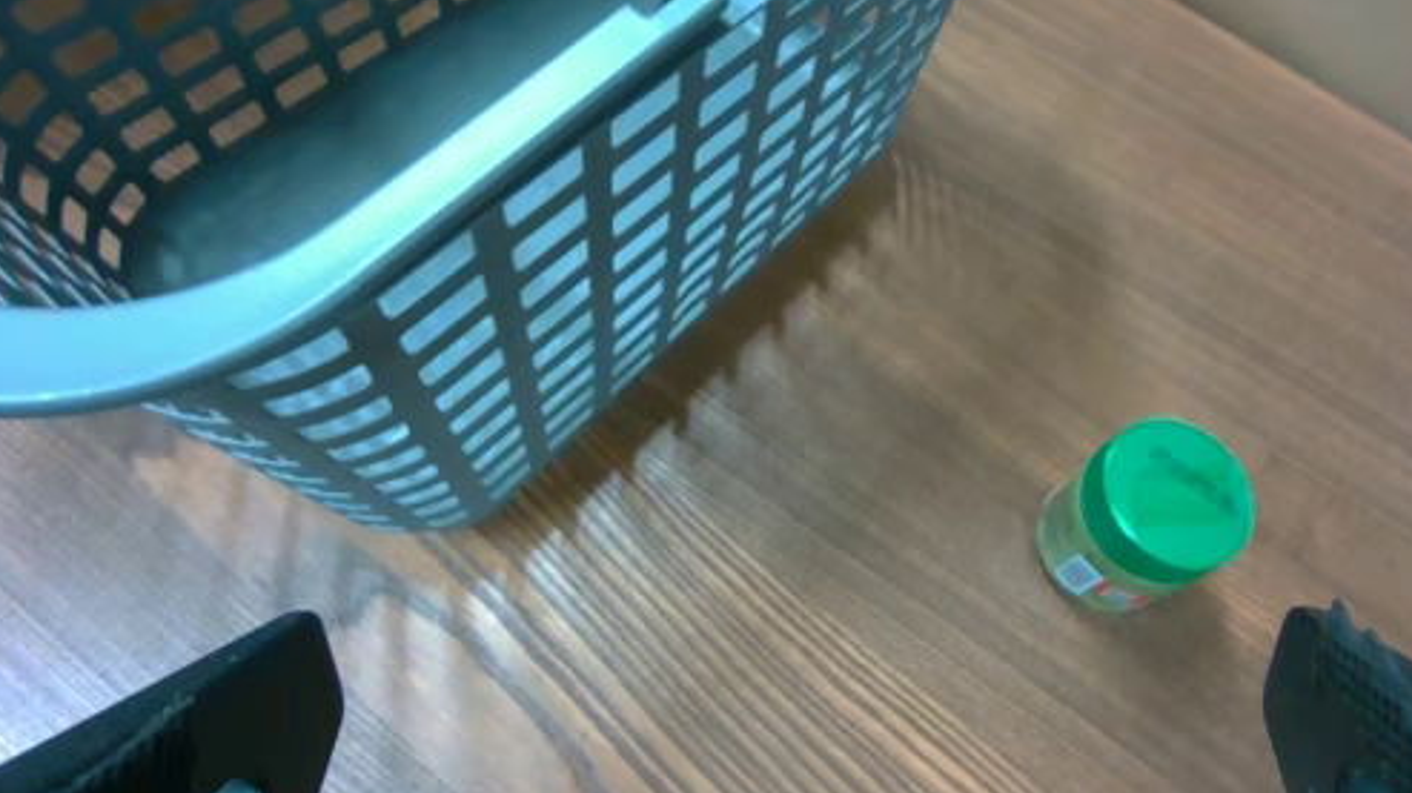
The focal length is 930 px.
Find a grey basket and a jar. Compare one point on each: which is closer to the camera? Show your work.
Grey basket: at (382, 98), depth: about 50.6 cm
Jar: at (1152, 516), depth: about 37.5 cm
Comparison: 37.5 < 50.6
Answer: jar
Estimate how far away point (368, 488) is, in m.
0.305
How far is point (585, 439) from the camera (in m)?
0.449
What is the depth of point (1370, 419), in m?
0.510
